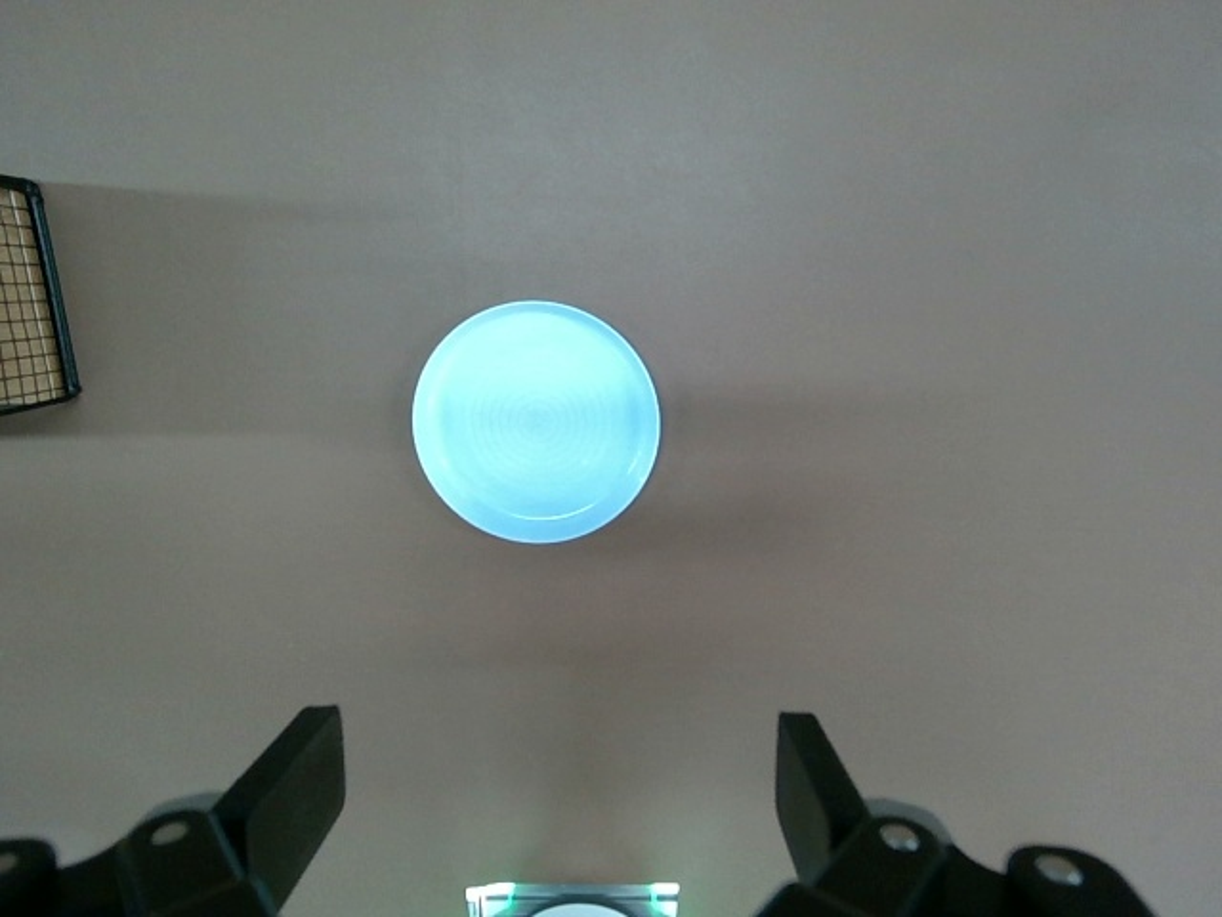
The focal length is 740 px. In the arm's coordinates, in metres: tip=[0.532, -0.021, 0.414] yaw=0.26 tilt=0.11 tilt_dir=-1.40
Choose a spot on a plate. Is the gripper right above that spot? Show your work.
Plate: at (537, 419)
Going straight down, the gripper lands at: (600, 419)
Offset right in the image ~ -0.049 m
Offset up in the image ~ 0.000 m
Image right, in the arm's axes = (cos(yaw), sin(yaw)) = (cos(0.26), sin(0.26)) = (0.966, 0.257)
Image up, in the arm's axes = (-sin(yaw), cos(yaw)) = (-0.257, 0.966)
Move = offset right * image right + offset up * image up = -0.049 * (0.966, 0.257) + 0.000 * (-0.257, 0.966) = (-0.047, -0.013) m
New position = tip + move = (0.532, -0.021) + (-0.047, -0.013) = (0.485, -0.034) m
Length of the move = sqrt((-0.047)**2 + (-0.013)**2) = 0.049 m
Lined up (within 0.02 m)? 0.049 >= 0.02, so no
